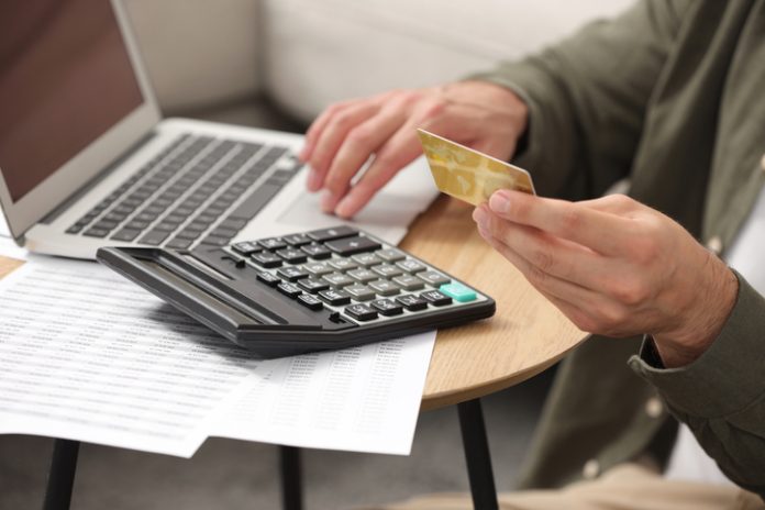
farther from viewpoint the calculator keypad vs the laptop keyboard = the laptop keyboard
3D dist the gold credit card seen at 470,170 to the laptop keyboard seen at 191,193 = 0.30 meters
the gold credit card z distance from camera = 0.97 meters
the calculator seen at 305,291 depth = 1.01 meters
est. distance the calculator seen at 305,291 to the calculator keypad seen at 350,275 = 0.04 meters
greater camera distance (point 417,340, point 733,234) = point 733,234
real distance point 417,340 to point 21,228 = 0.30 meters
